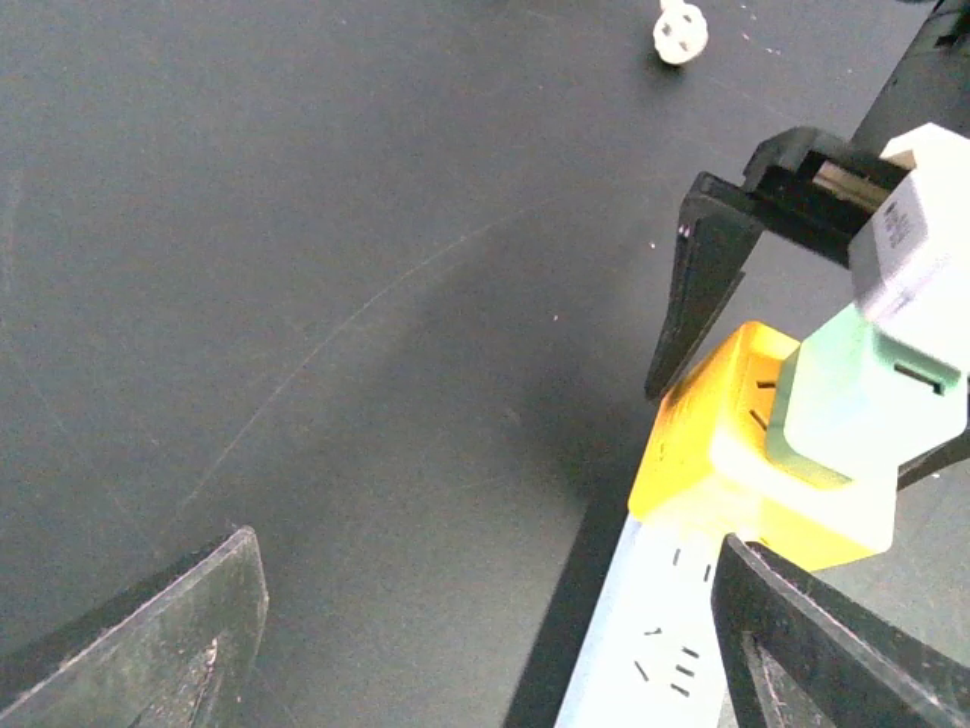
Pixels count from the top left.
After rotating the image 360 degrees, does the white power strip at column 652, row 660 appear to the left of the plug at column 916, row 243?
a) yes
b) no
a)
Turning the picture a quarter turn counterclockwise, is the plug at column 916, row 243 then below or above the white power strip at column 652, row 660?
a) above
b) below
a)
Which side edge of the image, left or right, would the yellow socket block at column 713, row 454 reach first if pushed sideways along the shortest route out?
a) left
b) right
b)
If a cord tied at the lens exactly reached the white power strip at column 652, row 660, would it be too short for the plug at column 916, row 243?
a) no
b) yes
a)
